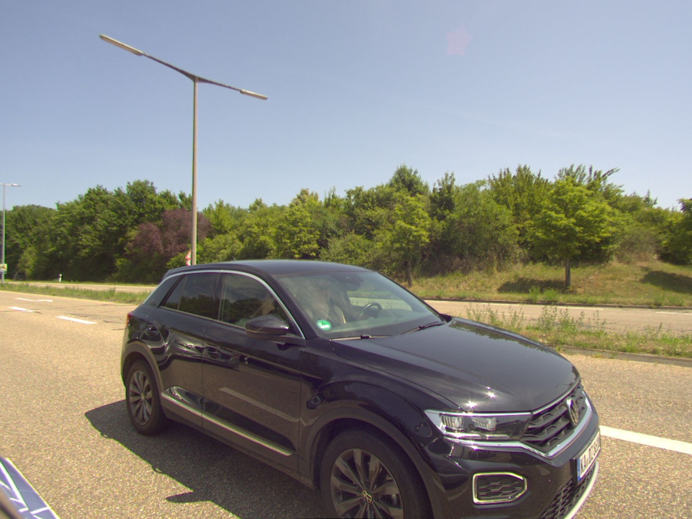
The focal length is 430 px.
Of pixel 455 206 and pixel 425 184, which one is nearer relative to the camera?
pixel 455 206

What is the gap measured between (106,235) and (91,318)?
47.2 m

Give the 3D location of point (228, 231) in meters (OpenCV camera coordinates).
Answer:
(-13.34, -3.08, 49.09)

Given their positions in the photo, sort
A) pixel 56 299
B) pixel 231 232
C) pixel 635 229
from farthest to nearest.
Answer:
pixel 231 232, pixel 635 229, pixel 56 299

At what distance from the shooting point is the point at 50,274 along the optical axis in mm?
71367

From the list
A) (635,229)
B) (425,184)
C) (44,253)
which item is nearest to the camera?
(635,229)

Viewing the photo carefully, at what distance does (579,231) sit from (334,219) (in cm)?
1915

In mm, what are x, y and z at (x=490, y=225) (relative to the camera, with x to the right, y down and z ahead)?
(9657, -2190, 28822)

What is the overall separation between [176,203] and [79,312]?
3808 centimetres

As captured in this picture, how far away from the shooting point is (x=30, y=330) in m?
10.7

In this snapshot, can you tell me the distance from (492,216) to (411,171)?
496 inches

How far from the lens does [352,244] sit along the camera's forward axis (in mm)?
33329

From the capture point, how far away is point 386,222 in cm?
3447

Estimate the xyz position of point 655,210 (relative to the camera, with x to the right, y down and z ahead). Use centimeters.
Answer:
(2305, -353, 3207)

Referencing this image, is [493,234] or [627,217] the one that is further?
[627,217]

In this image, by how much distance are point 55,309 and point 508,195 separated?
1106 inches

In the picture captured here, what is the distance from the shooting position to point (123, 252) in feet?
194

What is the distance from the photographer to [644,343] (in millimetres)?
6944

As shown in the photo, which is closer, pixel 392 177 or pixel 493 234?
pixel 493 234

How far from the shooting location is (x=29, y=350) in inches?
310

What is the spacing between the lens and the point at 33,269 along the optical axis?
252ft

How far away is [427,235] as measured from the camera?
28017 millimetres

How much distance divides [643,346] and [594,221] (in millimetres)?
19615
